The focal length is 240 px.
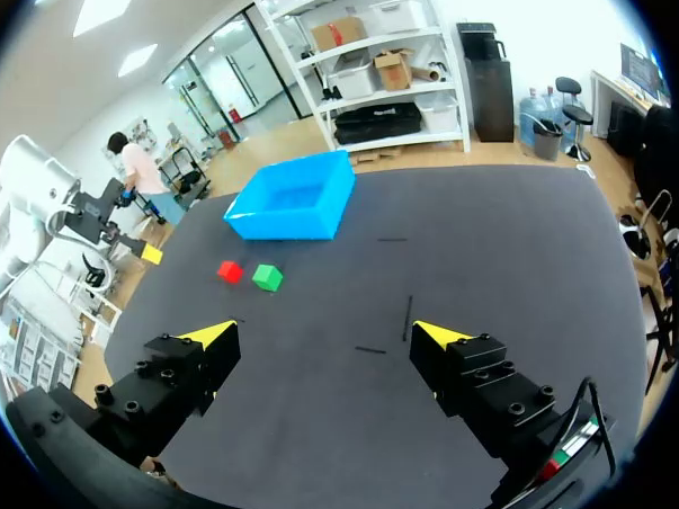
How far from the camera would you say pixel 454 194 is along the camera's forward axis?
1.164 feet

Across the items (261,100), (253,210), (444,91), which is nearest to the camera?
(253,210)

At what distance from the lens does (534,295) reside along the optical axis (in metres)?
0.210

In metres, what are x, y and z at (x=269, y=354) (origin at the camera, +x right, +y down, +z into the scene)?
(-0.094, 0.137, 0.297)

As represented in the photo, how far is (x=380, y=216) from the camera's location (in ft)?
1.262

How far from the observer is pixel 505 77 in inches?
39.17

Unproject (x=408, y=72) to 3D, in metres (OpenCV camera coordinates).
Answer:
(0.473, -1.208, 1.204)

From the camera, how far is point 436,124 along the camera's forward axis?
146.6 cm

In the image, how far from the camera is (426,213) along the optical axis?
353 millimetres

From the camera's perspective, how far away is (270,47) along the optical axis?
8.027 feet

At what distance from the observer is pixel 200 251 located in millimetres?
529

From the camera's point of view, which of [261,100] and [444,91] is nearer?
[444,91]

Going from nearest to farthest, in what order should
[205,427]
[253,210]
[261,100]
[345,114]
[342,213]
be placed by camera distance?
1. [205,427]
2. [342,213]
3. [253,210]
4. [345,114]
5. [261,100]

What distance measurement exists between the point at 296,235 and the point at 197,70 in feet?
15.373

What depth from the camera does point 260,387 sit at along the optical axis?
267 millimetres

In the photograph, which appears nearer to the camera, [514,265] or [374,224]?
[514,265]

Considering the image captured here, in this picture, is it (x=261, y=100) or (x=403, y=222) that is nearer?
(x=403, y=222)

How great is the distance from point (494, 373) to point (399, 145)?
1977 millimetres

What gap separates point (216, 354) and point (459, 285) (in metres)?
0.266

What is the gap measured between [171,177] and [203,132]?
1.126 metres

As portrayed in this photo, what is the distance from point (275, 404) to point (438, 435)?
0.192 m

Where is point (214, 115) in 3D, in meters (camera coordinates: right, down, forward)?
(-2.328, -2.580, 3.448)

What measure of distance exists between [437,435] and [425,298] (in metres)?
0.161
